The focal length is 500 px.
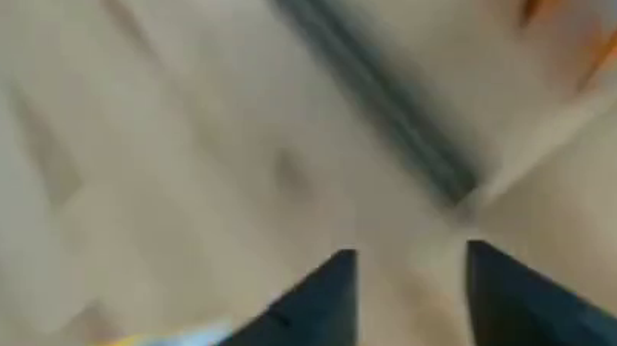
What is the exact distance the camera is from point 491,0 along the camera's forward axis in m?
0.258

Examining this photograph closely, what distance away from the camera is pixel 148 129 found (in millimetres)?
361

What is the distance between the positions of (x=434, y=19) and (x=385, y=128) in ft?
0.233

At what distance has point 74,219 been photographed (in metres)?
0.366

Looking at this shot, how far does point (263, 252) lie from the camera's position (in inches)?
12.60

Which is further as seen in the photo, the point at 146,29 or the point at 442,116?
the point at 146,29

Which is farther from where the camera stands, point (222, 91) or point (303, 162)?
point (222, 91)

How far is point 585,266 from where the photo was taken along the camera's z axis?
0.261m

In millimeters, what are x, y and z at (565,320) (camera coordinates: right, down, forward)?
(36, 21, 66)

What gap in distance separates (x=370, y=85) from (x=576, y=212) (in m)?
0.139

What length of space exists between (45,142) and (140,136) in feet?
0.257

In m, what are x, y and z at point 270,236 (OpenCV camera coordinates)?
(-0.023, 0.040, 0.320)

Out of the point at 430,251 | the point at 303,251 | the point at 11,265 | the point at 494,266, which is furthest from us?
the point at 11,265

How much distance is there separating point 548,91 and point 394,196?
106 mm

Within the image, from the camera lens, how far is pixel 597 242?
0.260 m

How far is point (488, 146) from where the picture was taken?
9.66 inches

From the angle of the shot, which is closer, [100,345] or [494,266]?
[494,266]

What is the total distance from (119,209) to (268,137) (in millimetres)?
116

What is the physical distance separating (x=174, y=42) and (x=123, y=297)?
178 millimetres

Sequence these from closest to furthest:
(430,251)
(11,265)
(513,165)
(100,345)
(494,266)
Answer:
(494,266), (513,165), (430,251), (100,345), (11,265)

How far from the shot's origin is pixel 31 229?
1.232ft

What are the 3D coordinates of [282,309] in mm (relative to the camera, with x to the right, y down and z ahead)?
(-4, 20, 74)

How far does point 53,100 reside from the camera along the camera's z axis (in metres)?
0.390
